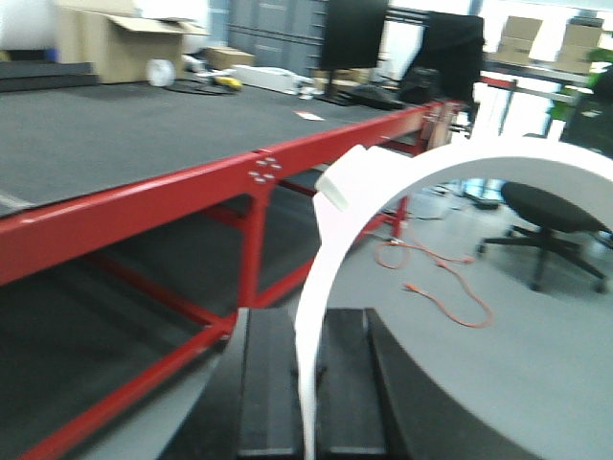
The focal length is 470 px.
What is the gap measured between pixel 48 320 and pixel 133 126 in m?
0.837

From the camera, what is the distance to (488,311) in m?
2.112

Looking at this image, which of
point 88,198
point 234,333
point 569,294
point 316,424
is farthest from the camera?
point 569,294

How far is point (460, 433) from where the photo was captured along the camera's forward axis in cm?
7.1

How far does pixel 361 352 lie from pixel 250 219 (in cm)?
130.3

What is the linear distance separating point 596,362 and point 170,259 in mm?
1824

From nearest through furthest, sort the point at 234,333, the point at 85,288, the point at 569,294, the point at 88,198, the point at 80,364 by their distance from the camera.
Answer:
the point at 234,333 < the point at 88,198 < the point at 80,364 < the point at 85,288 < the point at 569,294

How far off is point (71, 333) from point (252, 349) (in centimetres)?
180.1

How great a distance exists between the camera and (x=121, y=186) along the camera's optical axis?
0.974 metres

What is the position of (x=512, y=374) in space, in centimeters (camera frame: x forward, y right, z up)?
(173.3, 74.8, -58.2)

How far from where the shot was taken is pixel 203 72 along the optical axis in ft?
7.301

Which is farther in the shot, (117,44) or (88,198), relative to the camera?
(117,44)

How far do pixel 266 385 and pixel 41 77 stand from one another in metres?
1.795

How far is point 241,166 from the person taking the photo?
122.4 cm

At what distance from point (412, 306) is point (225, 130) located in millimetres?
1132

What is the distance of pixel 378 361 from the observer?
3.58 inches

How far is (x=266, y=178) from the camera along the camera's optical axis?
131.8 cm

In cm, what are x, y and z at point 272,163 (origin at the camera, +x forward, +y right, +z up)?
(132.6, -9.1, 13.8)

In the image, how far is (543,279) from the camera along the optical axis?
8.146ft

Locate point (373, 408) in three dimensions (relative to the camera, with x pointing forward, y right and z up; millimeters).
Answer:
(85, 12, -35)

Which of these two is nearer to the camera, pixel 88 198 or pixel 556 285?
pixel 88 198

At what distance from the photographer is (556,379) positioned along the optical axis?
1.750 m

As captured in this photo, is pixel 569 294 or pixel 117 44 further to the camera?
pixel 569 294
